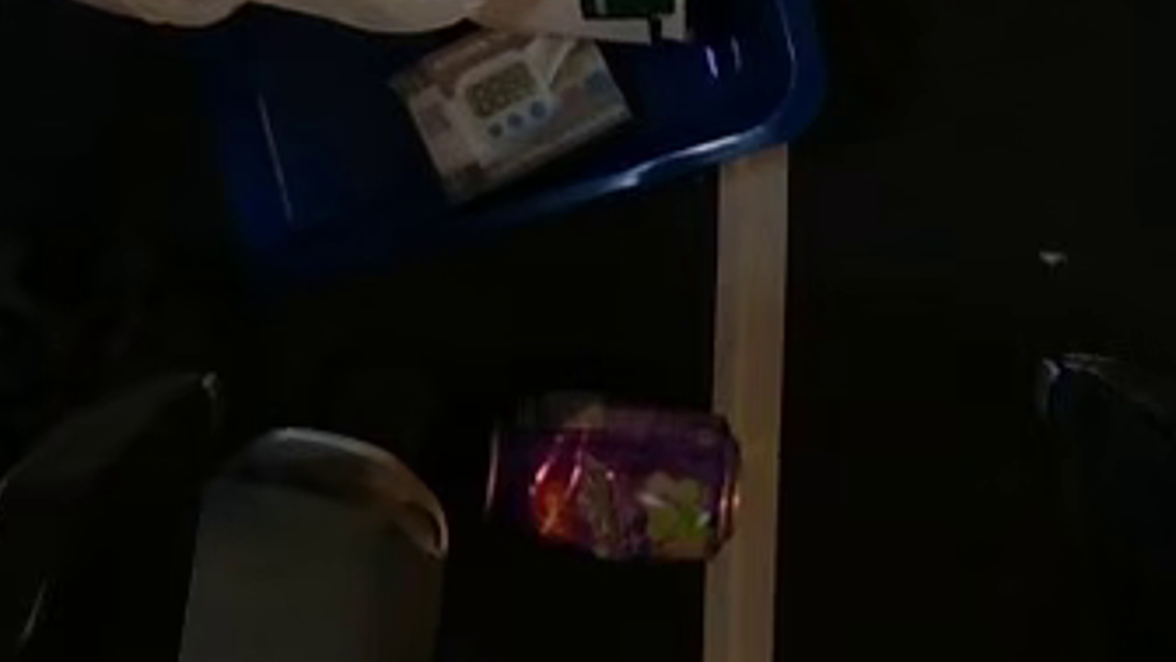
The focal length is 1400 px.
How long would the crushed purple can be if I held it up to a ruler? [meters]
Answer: 0.104m
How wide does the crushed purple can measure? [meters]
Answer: 0.063m
